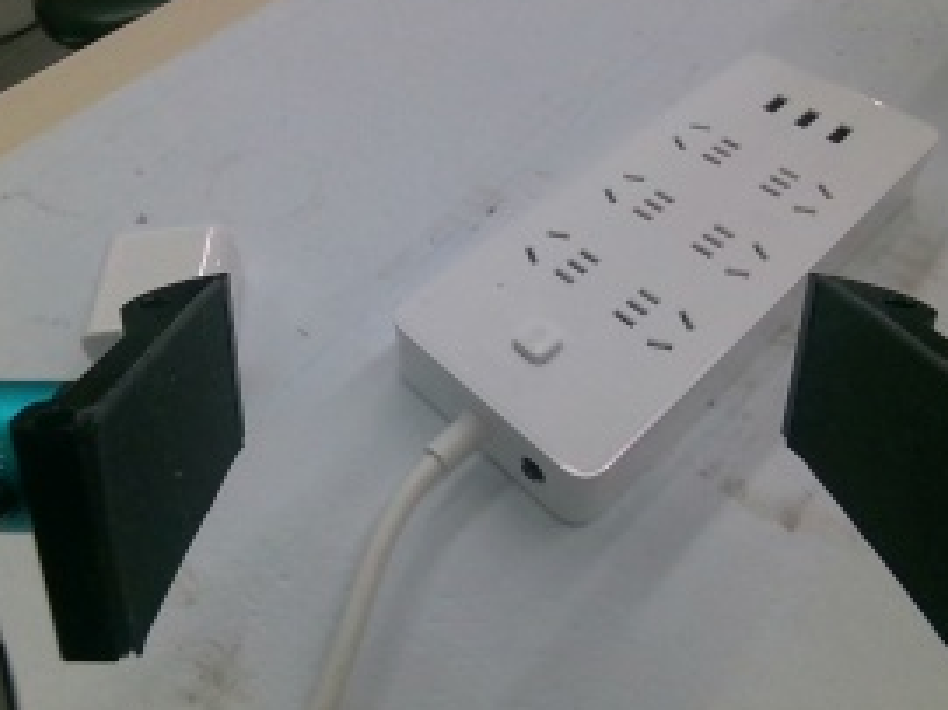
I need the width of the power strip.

87 millimeters

